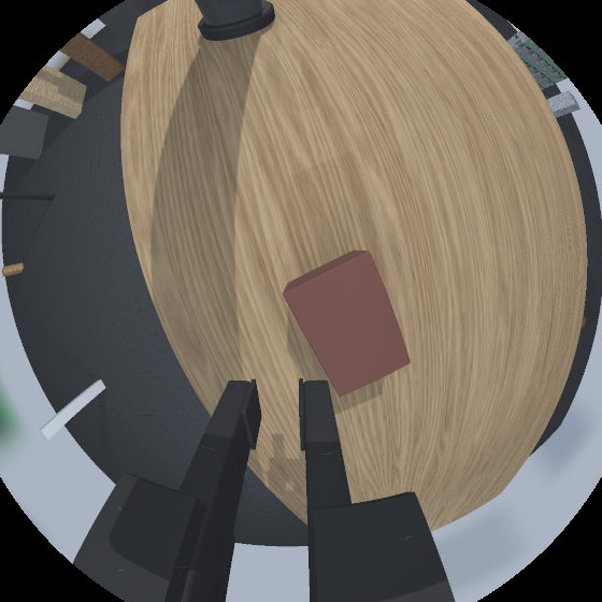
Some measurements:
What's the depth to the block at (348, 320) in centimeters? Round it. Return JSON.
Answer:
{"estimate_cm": 13}
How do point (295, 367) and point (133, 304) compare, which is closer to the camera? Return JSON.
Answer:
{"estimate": "point (295, 367)"}
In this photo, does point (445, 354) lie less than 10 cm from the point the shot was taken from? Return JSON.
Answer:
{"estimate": false}
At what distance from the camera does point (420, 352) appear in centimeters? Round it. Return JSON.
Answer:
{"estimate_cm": 18}
